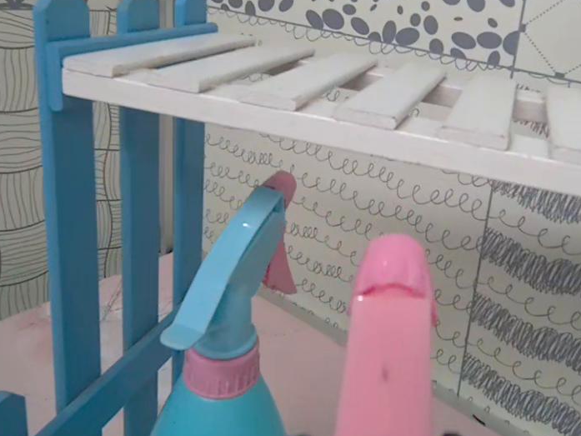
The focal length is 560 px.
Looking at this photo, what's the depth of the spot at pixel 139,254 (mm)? 266 mm or so.
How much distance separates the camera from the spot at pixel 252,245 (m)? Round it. 0.23 m, roughly.
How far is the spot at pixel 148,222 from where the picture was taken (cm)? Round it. 27 cm from the camera.
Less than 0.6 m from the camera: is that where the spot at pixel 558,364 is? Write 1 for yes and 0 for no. 1
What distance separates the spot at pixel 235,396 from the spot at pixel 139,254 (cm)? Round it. 7 cm
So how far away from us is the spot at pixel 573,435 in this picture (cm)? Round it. Roughly 44 cm from the viewpoint.
